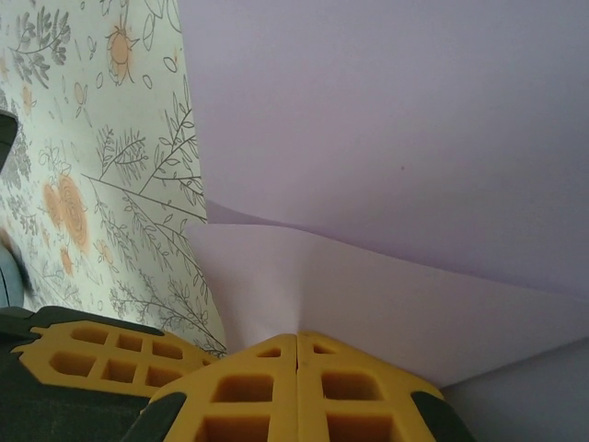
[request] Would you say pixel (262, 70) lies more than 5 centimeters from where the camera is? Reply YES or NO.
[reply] YES
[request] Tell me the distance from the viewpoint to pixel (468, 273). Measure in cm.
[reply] 6
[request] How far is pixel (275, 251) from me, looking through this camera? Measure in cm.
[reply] 9
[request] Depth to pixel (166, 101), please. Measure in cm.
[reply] 11
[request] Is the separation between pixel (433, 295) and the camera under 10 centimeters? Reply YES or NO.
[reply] YES
